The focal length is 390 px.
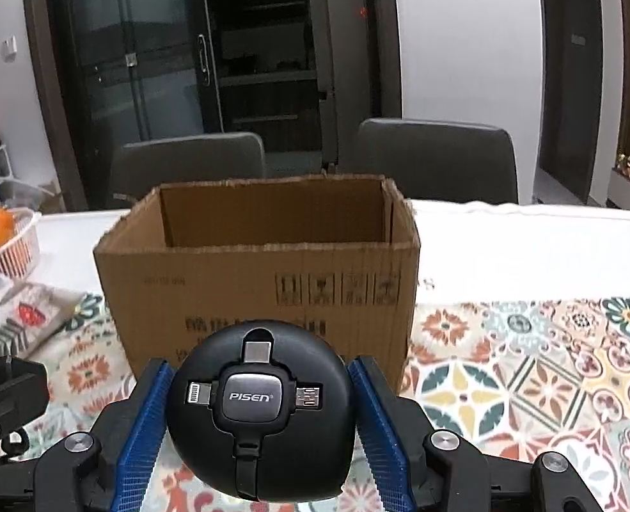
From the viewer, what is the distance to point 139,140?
1.598 meters

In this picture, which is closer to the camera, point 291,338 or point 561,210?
point 291,338

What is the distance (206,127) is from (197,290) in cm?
145.2

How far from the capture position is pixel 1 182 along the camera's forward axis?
4.712ft

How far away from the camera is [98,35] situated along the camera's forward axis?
4.400 ft

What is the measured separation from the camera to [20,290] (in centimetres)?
37.0

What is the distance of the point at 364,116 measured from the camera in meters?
1.603

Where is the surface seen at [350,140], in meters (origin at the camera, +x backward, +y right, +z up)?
(-1.670, 0.164, 0.501)

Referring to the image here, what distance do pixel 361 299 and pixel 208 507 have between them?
0.183 m

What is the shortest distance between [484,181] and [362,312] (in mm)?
675

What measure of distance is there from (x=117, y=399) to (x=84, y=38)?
1718 mm

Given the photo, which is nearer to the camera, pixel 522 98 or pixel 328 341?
pixel 328 341

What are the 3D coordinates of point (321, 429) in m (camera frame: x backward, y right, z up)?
(-0.094, 0.003, -0.044)

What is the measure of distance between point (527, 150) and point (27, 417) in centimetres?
169.9

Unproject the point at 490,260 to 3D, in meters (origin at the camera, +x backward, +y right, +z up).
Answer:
(-0.512, 0.246, -0.006)

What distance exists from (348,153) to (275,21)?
0.705 m

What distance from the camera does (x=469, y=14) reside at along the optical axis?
1.164m

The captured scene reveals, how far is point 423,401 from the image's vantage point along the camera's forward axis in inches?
12.45

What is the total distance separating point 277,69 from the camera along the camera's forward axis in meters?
1.820

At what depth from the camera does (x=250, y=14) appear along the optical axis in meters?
1.547

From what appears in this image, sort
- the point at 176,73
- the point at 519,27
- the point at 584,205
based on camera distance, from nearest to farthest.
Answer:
the point at 519,27
the point at 176,73
the point at 584,205

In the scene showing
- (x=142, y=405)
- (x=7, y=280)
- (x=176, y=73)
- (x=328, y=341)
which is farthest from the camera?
(x=176, y=73)

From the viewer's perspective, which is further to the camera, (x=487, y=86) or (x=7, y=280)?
(x=487, y=86)
